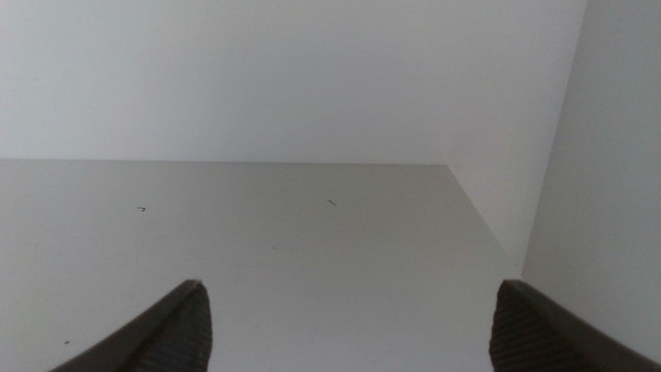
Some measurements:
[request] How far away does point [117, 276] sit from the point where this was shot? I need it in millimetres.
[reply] About 422 mm from the camera.
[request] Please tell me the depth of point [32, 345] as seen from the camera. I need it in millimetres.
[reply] Maybe 344 mm.
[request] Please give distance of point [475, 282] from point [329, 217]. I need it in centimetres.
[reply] That's roughly 17.5 cm.
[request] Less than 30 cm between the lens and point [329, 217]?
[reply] no
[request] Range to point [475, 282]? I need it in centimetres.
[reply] Looks like 43.4 cm.
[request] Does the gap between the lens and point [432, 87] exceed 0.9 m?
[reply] no
